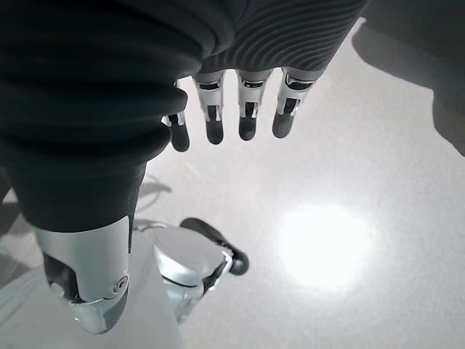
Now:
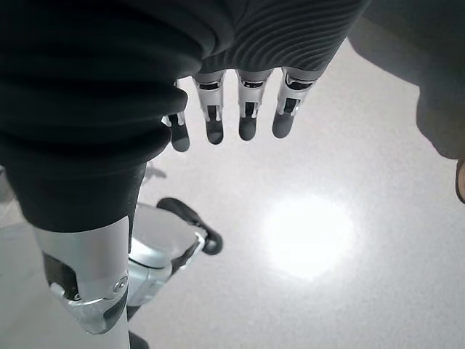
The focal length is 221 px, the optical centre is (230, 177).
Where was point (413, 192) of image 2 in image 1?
[439, 196]
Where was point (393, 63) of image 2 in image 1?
[403, 69]
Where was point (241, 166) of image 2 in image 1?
[260, 181]
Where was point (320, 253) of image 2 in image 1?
[350, 266]
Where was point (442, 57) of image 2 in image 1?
[452, 59]
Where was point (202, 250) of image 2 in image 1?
[229, 270]
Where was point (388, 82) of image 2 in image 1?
[400, 88]
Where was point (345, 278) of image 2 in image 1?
[379, 291]
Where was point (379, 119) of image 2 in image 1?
[396, 125]
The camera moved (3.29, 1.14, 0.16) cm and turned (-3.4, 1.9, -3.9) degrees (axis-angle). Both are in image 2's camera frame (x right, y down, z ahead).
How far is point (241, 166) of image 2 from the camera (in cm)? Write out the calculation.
Same point in image 1: (260, 181)
Lens distortion: small
Corrected for the turn = (260, 181) rotated by (3.4, -1.9, 3.9) degrees = (253, 170)
Parallax in x = 253 - 241 = 12 px
Pixels from centre = 253 - 230 = 23 px
Depth = (focal length * move right - pixels from centre * move ahead) / parallax = (221 * 3.29 - 23 * 0.16) / 12 = (727.09 - 3.68) / 12 = 723.41 / 12 = 60.3 cm
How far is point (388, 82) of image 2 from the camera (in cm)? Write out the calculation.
Same point in image 1: (400, 88)
Lens distortion: small
Corrected for the turn = (400, 88) rotated by (3.4, -1.9, 3.9) degrees = (399, 87)
Parallax in x = 399 - 388 = 11 px
Pixels from centre = 399 - 230 = 169 px
Depth = (focal length * move right - pixels from centre * move ahead) / parallax = (221 * 3.29 - 169 * 0.16) / 11 = (727.09 - 27.04) / 11 = 700.05 / 11 = 63.6 cm
